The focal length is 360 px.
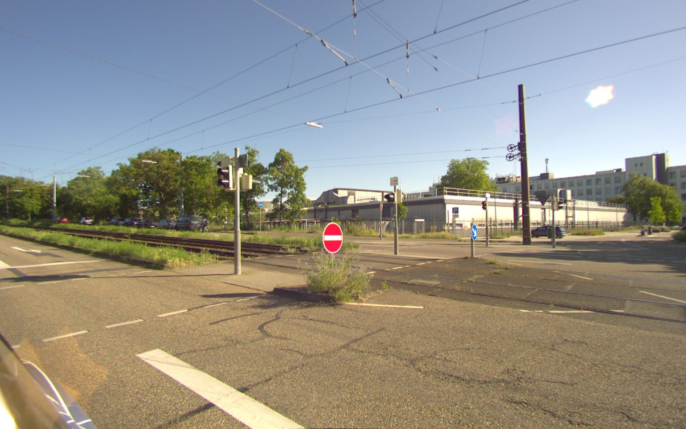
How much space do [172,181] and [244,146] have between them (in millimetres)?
21421

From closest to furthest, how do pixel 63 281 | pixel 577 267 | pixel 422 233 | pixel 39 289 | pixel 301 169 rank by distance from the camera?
pixel 39 289
pixel 63 281
pixel 577 267
pixel 422 233
pixel 301 169

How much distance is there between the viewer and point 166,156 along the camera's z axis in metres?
60.0

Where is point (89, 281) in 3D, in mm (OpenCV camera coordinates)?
(-5984, 1611, 8600)

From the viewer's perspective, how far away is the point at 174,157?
62508 mm

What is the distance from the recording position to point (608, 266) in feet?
36.8

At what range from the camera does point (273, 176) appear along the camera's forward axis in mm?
40793

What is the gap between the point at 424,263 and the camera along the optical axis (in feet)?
38.9

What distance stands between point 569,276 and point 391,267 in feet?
15.0

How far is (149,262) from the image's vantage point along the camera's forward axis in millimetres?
11196

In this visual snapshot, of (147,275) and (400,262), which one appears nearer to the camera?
(147,275)

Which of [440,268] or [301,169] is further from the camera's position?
[301,169]

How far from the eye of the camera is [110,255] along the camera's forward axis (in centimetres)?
1366

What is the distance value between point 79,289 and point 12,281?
9.25ft

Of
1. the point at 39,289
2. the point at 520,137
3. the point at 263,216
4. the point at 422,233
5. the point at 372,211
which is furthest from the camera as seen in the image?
the point at 372,211

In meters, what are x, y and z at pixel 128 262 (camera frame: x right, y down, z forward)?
(-7.16, 1.65, 12.20)

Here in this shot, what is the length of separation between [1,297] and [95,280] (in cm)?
184

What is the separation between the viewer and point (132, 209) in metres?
72.1

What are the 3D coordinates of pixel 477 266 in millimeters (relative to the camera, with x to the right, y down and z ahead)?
(4313, 1606, 10984)

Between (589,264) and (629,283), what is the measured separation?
4312 mm

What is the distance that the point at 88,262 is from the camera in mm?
12609

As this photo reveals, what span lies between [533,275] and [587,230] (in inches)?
2108

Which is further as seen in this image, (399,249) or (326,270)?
(399,249)
